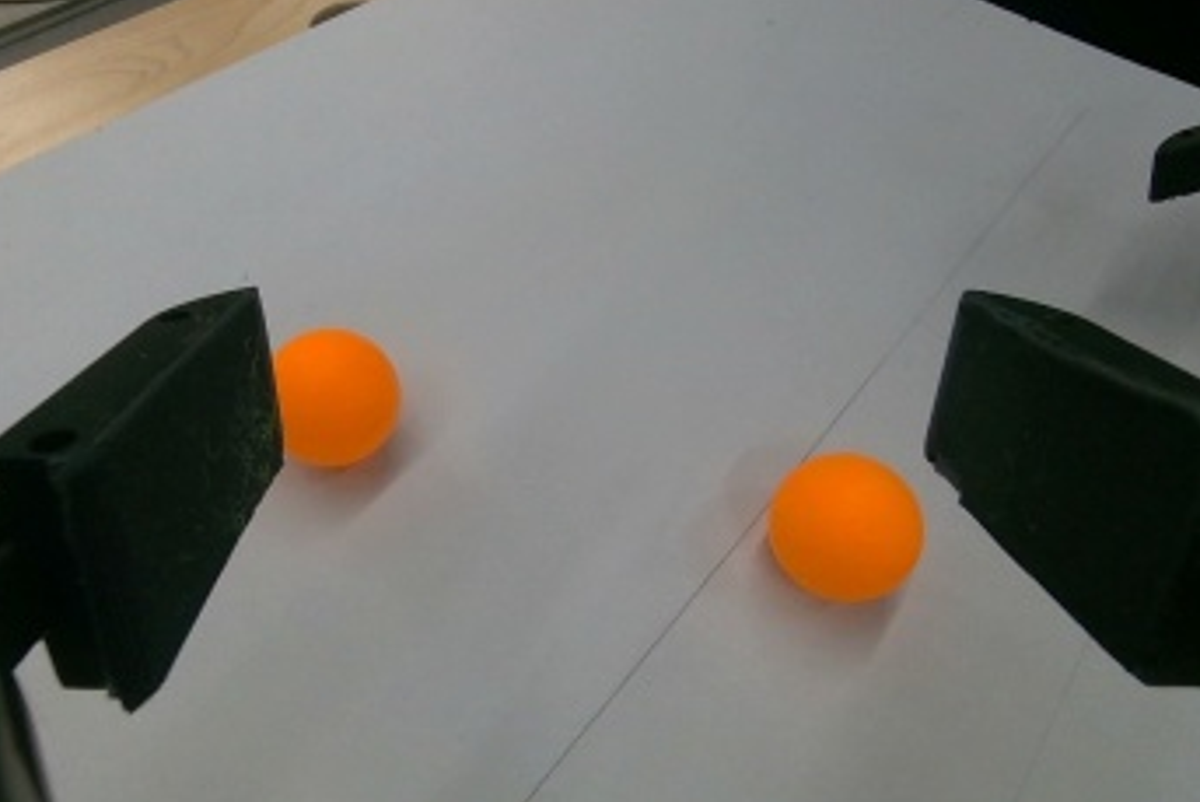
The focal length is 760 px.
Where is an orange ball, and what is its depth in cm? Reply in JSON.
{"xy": [848, 516], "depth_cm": 19.2}
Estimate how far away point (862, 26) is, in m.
0.401
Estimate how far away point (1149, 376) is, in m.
0.070
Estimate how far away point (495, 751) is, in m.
0.189
